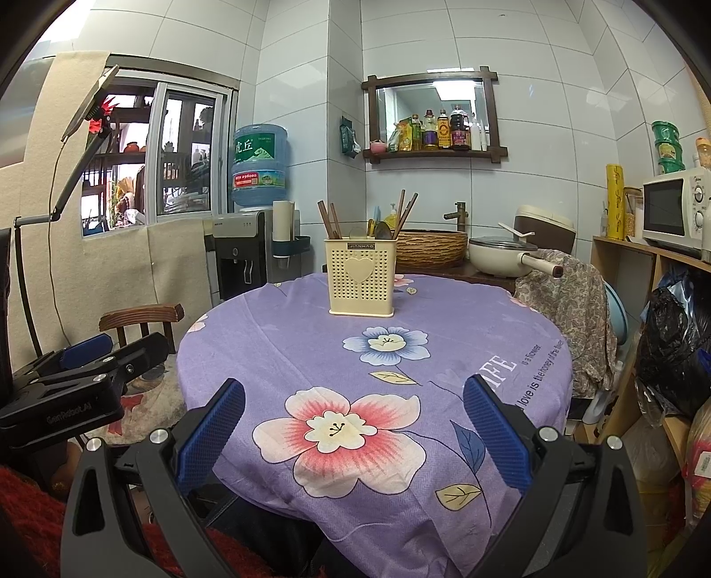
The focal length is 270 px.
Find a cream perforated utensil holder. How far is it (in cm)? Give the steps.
Pixel: (361, 266)
Endpoints: (327, 277), (393, 277)
Size in pixels = 393 - 327 = 66 px
Actual size: about 13.1 cm
Distance from the camera = focal length * actual size / size in pixels = 270 * 13.1 / 66 = 53.6 cm
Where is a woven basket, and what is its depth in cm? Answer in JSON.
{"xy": [421, 249], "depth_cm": 100.7}
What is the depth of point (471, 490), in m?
0.18
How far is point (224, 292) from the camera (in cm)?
121.4
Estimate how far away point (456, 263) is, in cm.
107.4
